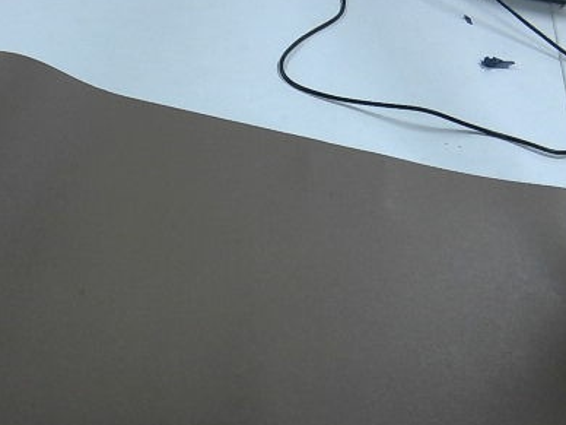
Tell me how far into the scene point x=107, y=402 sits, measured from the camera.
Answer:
The camera is 24.0 cm from point x=107, y=402.
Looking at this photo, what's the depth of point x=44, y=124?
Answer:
Point x=44, y=124 sits about 31.9 cm away.
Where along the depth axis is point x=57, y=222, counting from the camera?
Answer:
It's 28.5 cm away.
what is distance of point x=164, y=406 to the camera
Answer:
24.3 cm.
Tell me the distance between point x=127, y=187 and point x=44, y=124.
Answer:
Roughly 5.6 cm in a straight line.
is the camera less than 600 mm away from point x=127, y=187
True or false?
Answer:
True
